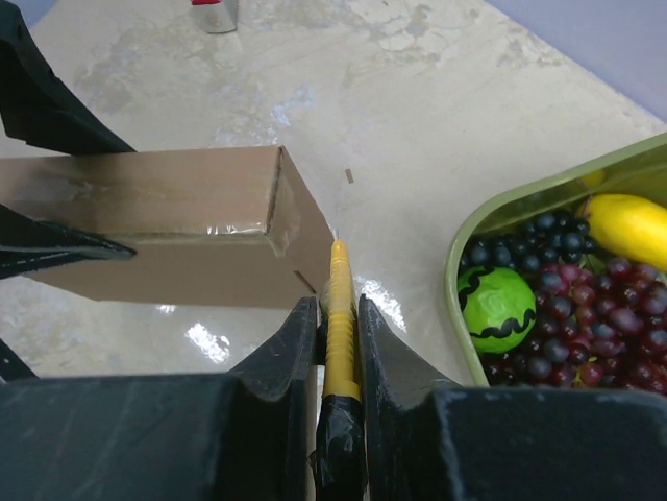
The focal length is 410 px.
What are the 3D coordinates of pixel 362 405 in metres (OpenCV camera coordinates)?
(0.005, 0.034, 0.095)

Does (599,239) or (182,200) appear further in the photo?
(599,239)

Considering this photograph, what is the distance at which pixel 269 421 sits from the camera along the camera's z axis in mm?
47

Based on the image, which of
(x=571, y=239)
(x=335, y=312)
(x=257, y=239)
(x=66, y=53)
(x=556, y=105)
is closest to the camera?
(x=335, y=312)

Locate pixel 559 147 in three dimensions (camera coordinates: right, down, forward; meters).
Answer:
(0.257, -0.129, 0.481)

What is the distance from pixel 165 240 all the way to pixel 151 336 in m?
0.27

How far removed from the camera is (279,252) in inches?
9.94

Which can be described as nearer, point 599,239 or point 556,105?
point 599,239

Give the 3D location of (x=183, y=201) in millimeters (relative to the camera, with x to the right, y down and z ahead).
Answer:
(-94, -33, 244)

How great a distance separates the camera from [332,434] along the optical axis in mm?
87

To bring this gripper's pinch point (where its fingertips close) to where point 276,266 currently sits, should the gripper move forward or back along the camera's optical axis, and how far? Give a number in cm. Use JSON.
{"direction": "forward", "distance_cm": 12.5}

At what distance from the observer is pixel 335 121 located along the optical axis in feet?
1.64

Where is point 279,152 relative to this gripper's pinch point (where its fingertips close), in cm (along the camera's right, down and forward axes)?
(-3.6, -8.0, 9.7)

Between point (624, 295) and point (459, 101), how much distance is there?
28.4 centimetres

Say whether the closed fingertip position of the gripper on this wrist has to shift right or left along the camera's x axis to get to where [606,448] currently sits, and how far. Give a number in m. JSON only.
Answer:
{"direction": "right", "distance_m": 0.022}

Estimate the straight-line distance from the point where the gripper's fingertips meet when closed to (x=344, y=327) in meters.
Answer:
0.03

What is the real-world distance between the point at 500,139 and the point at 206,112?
1.186ft

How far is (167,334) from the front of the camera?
0.47 m

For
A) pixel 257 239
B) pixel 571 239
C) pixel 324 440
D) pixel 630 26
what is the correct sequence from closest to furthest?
1. pixel 324 440
2. pixel 257 239
3. pixel 571 239
4. pixel 630 26

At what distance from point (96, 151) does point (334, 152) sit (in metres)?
0.28

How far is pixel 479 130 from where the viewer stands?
0.49 metres

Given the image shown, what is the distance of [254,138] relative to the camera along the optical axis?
0.50 m

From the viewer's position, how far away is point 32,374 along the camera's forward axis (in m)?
0.47

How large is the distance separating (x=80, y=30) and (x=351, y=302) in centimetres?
61.9

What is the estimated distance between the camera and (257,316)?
46.6 cm

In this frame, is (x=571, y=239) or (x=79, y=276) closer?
(x=79, y=276)

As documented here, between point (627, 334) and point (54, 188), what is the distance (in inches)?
18.19
